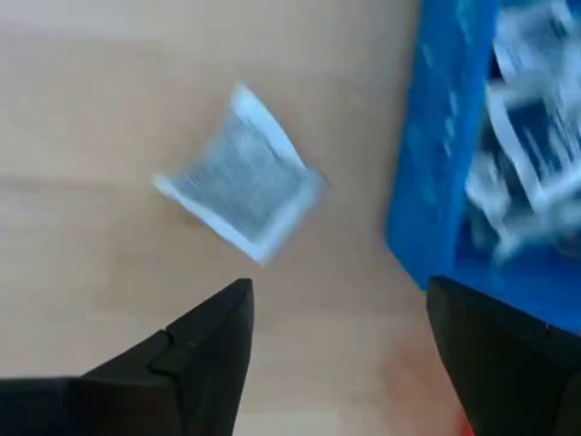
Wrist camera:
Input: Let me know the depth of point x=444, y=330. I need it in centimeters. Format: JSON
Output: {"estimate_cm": 9.4}
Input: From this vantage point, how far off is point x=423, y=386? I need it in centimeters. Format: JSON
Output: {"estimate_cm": 19.1}
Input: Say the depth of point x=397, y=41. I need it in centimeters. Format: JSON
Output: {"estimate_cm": 15.6}
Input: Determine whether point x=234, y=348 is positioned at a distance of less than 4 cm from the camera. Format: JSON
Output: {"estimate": false}
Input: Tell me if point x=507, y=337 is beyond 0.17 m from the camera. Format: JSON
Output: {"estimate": false}
